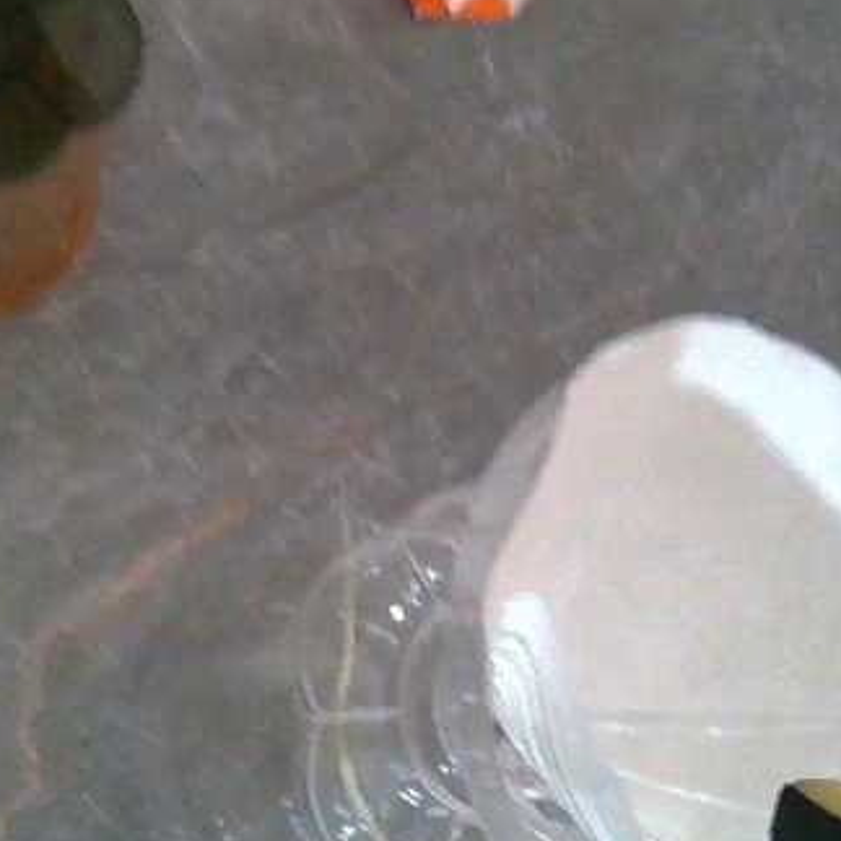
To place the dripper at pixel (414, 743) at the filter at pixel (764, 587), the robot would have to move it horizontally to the right in the image.
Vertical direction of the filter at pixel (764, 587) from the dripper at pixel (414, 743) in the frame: up
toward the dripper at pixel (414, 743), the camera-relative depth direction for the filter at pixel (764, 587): farther
